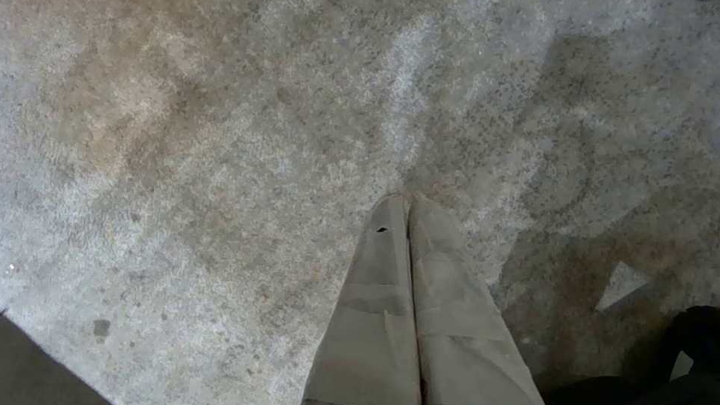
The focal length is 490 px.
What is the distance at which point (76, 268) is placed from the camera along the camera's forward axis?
1.734ft

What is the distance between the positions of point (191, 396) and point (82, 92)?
1.156ft

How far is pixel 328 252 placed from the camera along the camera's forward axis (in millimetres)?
512

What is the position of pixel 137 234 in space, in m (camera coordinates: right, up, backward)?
(-0.239, -0.034, -0.517)

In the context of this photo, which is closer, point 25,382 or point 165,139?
point 165,139

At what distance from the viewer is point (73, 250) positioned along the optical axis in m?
0.525

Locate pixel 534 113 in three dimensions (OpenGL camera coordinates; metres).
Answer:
(0.168, 0.085, -0.477)

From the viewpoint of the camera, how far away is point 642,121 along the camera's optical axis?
47.4cm

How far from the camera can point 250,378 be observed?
546 mm

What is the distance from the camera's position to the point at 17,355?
55.2cm

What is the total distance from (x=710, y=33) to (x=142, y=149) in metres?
0.556

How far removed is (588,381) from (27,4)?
690 millimetres

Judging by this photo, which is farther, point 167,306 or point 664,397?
point 167,306

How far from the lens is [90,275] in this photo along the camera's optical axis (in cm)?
52.9

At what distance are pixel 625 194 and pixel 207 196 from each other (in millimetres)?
425

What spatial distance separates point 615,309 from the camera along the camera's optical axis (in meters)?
0.513

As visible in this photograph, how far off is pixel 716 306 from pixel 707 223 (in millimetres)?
94

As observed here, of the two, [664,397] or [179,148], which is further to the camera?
[179,148]

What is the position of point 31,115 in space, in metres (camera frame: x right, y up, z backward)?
(-0.335, 0.088, -0.497)

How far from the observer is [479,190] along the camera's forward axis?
19.44 inches

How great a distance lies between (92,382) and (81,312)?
0.089 metres

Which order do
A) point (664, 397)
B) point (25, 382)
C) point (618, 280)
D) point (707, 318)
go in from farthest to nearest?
point (25, 382), point (618, 280), point (707, 318), point (664, 397)

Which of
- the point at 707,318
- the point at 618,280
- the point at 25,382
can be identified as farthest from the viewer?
the point at 25,382
